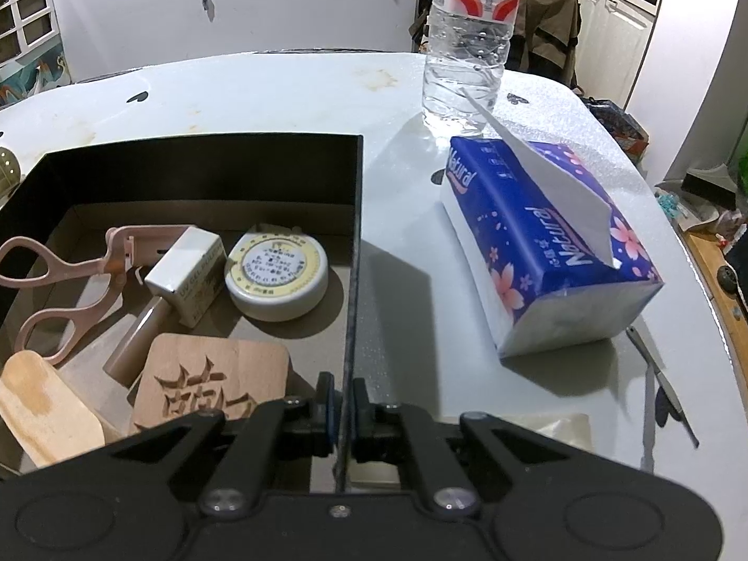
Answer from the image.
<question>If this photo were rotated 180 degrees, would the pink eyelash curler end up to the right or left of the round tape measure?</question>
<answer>Right</answer>
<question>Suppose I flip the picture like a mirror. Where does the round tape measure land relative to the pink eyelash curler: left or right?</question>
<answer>Left</answer>
